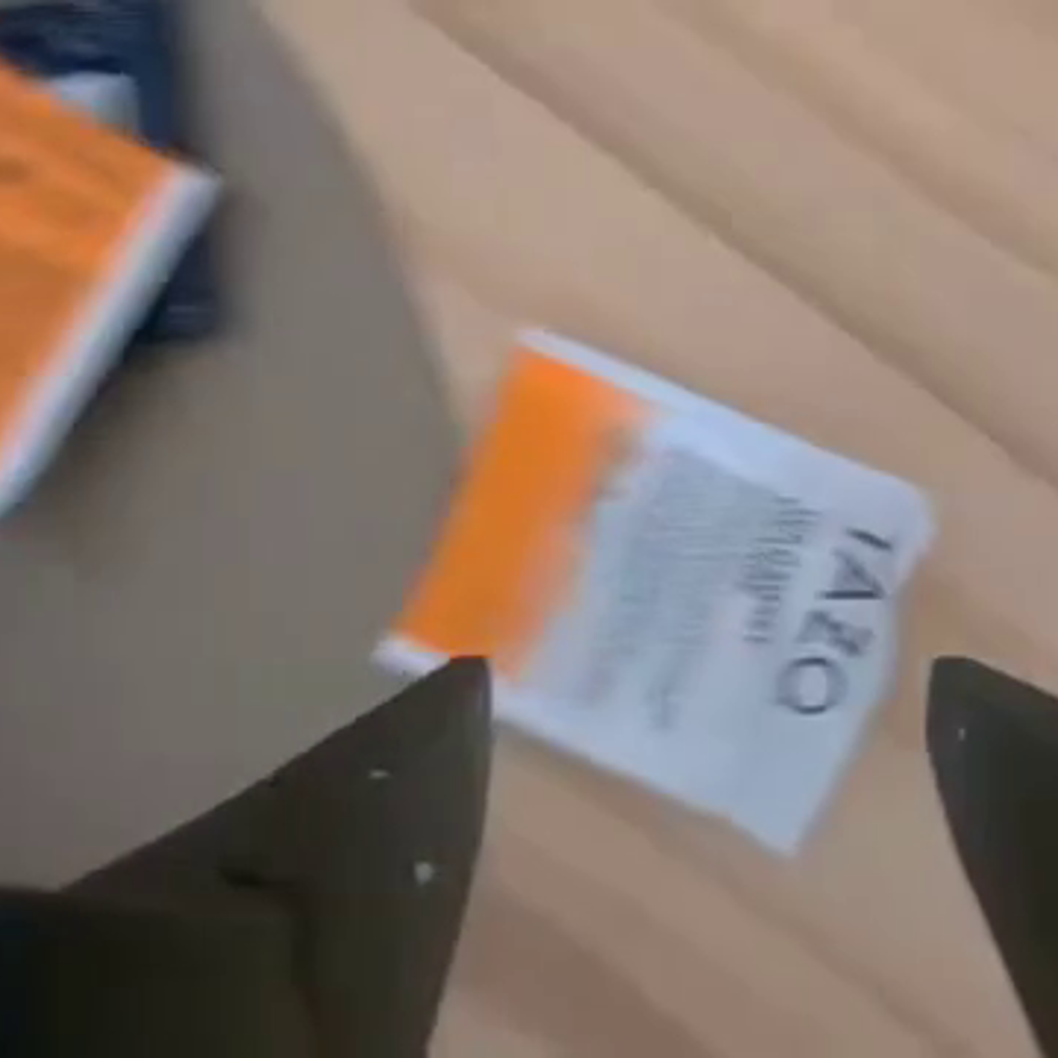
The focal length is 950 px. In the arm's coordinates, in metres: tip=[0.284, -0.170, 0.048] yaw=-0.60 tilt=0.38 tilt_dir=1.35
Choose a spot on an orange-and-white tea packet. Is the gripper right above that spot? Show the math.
Orange-and-white tea packet: at (662, 589)
Where the gripper would land: (737, 637)
Gap right in the picture ≈ -0.013 m
Gap up in the picture ≈ 0.008 m
Picture right, in the arm's axes = (cos(yaw), sin(yaw)) = (cos(-0.60), sin(-0.60)) = (0.825, -0.565)
Picture up, in the arm's axes = (-sin(yaw), cos(yaw)) = (0.565, 0.825)
Move = gap right × picture right + gap up × picture up = -0.013 × (0.825, -0.565) + 0.008 × (0.565, 0.825) = (-0.006, 0.014) m
New position = tip + move = (0.284, -0.170) + (-0.006, 0.014) = (0.278, -0.156) m
Distance to move = √((-0.006)² + 0.014²) = 0.015 m
Lined up (within 0.02 m)? 0.015 < 0.02, so yes
